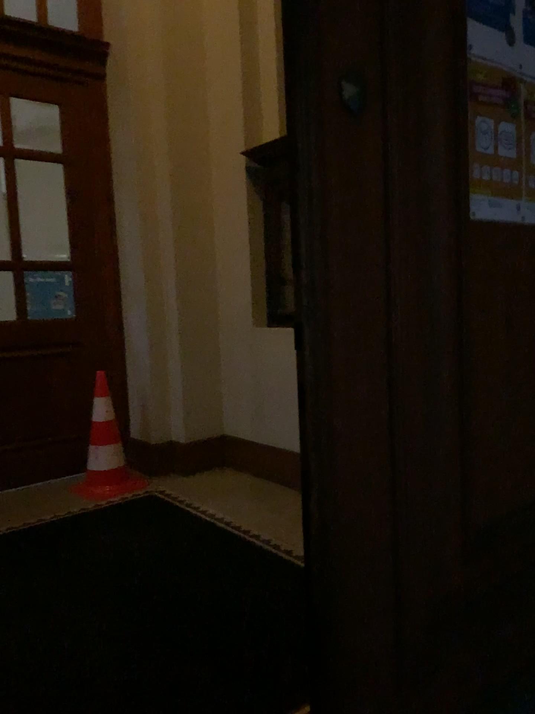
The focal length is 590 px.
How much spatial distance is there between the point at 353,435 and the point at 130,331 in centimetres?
325

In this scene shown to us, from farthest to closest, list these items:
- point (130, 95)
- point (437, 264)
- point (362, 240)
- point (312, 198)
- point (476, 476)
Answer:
point (130, 95) → point (476, 476) → point (437, 264) → point (362, 240) → point (312, 198)

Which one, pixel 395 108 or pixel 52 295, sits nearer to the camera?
pixel 395 108

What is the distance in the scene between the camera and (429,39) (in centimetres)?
103

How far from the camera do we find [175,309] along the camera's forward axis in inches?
154

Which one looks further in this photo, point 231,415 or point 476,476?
point 231,415

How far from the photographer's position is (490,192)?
116 centimetres

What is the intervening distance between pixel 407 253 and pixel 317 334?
26cm

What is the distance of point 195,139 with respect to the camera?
387 centimetres

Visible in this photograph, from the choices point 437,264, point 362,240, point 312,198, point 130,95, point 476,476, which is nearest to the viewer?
point 312,198

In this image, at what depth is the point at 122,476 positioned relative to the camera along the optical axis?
375 centimetres

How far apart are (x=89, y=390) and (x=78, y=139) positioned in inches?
66.0

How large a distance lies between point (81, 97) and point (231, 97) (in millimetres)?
1021

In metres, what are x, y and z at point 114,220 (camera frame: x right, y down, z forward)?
(-1.04, -0.88, 4.05)

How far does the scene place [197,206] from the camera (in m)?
3.91

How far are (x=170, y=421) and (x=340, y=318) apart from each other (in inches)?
127

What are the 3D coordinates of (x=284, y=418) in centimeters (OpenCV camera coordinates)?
(11, 42, 359)

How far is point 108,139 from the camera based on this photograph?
4.00 meters

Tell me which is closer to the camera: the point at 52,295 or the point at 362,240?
the point at 362,240

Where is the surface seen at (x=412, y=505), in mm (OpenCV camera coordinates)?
(260, 277, 1051)

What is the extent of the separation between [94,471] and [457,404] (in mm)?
3062

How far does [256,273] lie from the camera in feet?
12.4

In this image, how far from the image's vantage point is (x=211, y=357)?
13.2ft
